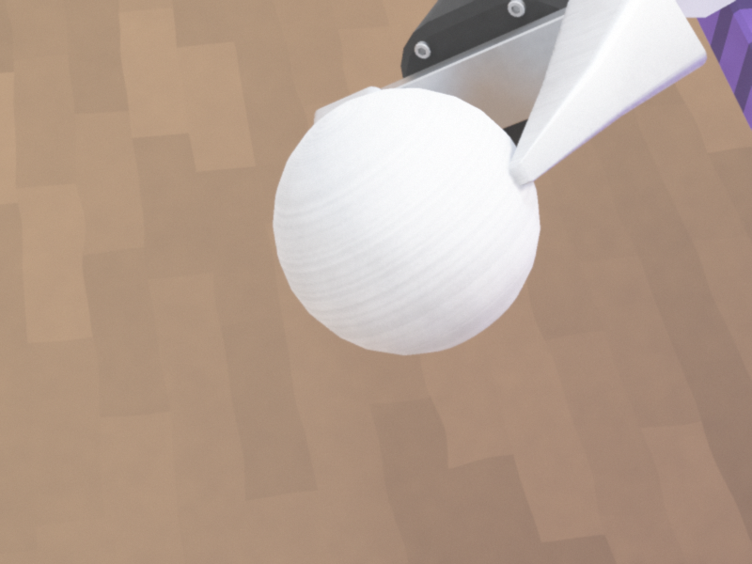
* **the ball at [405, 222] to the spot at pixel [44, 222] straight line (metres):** 1.22
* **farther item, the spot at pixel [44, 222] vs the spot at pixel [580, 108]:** spot at pixel [44, 222]
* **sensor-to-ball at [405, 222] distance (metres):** 0.36
